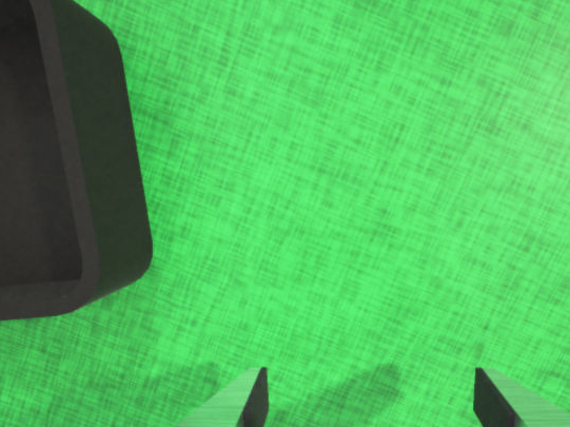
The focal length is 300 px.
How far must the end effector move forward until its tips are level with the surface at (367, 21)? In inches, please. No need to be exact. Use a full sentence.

Measured along the approach axis, the fingertips are short of the surface at (367, 21) by 1 inch.

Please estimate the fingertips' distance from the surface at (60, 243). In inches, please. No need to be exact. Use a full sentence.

The surface at (60, 243) lies roughly 6 inches from the fingertips.

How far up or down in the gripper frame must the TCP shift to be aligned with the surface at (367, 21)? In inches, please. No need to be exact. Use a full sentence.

For the arm to point straight at the surface at (367, 21), its up/down shift in the gripper's own frame is 5 inches up.

